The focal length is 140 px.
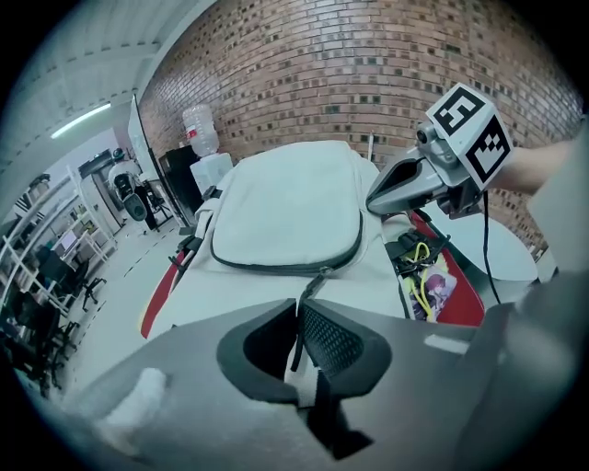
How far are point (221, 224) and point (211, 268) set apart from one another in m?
0.08

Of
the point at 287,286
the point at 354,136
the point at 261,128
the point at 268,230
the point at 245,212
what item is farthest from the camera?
the point at 261,128

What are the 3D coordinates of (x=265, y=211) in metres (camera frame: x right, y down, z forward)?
(-0.049, -0.032, 0.212)

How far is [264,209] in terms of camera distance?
0.705 feet

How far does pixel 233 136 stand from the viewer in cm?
108.1

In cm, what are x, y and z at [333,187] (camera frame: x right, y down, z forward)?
(5.7, -6.9, 20.5)

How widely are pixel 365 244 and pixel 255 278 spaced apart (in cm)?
14.2

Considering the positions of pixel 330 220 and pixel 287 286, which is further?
pixel 330 220

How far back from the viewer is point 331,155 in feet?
0.79

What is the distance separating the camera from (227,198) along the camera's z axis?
9.95 inches

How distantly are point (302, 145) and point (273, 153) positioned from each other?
0.216 ft

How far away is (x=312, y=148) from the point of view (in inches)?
10.26

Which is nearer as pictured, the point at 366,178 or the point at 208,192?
the point at 366,178

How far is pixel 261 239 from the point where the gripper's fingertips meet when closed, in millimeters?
102

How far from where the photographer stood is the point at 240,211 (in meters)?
0.23

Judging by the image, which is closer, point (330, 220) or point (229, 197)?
point (330, 220)

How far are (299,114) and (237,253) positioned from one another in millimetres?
1033

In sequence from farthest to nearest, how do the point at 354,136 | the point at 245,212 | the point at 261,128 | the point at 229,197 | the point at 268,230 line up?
the point at 261,128 > the point at 354,136 > the point at 229,197 > the point at 245,212 > the point at 268,230

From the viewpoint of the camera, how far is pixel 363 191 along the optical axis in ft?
0.69

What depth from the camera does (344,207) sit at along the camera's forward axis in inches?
7.15

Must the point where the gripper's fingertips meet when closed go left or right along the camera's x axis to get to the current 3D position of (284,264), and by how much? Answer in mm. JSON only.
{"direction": "left", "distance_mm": 21}

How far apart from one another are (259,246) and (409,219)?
241 mm

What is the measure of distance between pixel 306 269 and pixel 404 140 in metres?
0.99

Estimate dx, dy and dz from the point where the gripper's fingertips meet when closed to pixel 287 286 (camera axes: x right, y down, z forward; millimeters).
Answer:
(-18, 4, 30)

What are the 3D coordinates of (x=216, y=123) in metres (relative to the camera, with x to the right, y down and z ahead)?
(-0.781, -1.059, 1.042)

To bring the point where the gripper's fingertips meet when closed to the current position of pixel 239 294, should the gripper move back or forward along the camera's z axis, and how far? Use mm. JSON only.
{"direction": "forward", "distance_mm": 28}

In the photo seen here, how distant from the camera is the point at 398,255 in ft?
0.50
